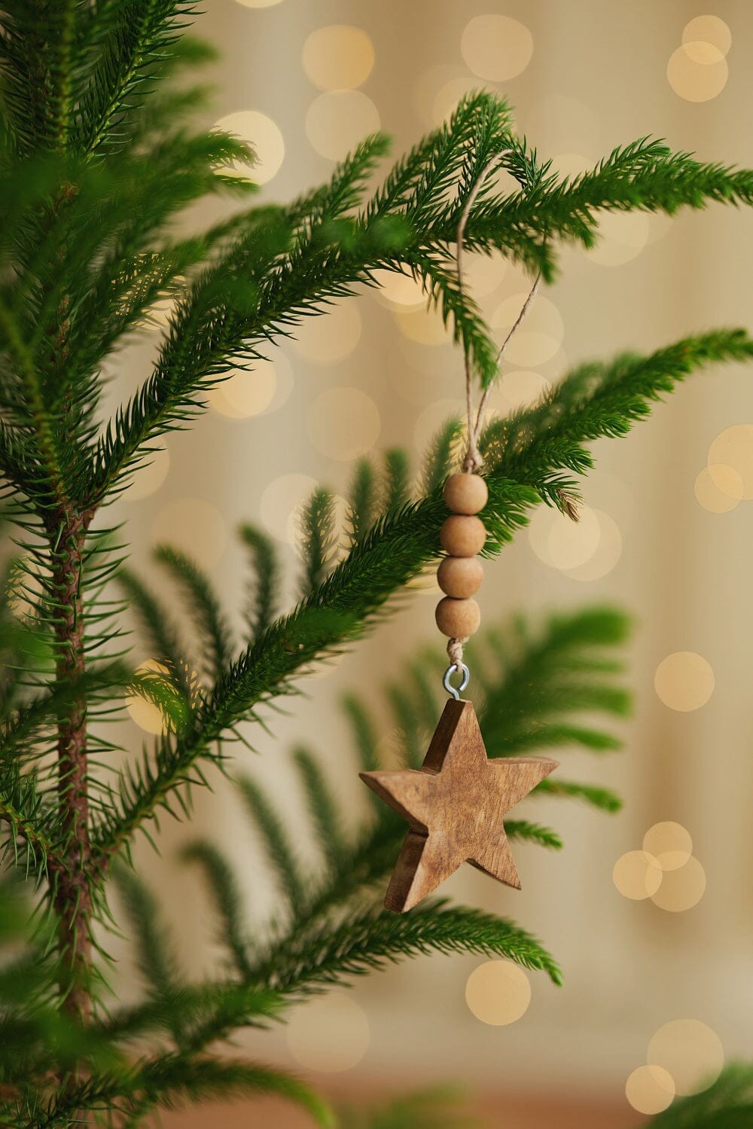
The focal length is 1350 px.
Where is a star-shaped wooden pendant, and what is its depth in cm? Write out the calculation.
Location: (454, 807)
Edges: (409, 909), (472, 703)
Size in the image = √((472 - 409)² + (909 - 703)²) = 215 px
Physical size ≈ 5.3 cm
Distance from the camera = focal length · physical size / size in the image = 1350 · 5.3 / 215 = 33.3 cm
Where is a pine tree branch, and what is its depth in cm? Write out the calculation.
Location: (391, 946)
Edges: (257, 966), (529, 935)
Size in the image = √((529 - 257)² + (966 - 935)²) = 274 px
Physical size ≈ 7.1 cm
Distance from the camera = focal length · physical size / size in the image = 1350 · 7.1 / 274 = 35.0 cm
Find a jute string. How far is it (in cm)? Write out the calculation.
Location: (470, 407)
Edges: (461, 664), (497, 154)
Size in the image = √((497 - 461)² + (664 - 154)²) = 511 px
Physical size ≈ 12.6 cm
Distance from the camera = focal length · physical size / size in the image = 1350 · 12.6 / 511 = 33.3 cm
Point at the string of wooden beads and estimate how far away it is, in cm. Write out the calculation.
Location: (461, 556)
Edges: (456, 638), (466, 472)
Size in the image = √((466 - 456)² + (638 - 472)²) = 166 px
Physical size ≈ 4.0 cm
Distance from the camera = focal length · physical size / size in the image = 1350 · 4.0 / 166 = 32.5 cm
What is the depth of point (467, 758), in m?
0.34
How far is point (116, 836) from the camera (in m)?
0.33
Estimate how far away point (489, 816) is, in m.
0.34
